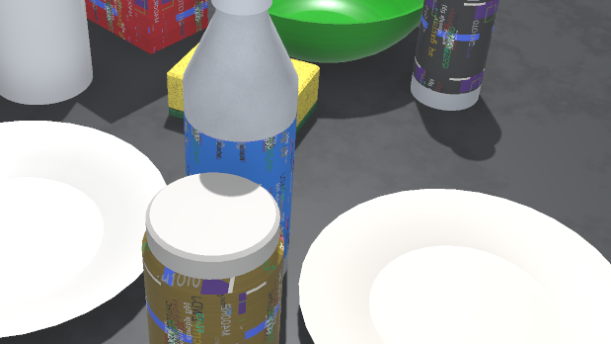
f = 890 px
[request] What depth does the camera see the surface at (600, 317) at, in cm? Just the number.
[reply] 50.9
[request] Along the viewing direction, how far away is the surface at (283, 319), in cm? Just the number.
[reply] 50.9
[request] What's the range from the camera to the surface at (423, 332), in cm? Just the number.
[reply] 50.2
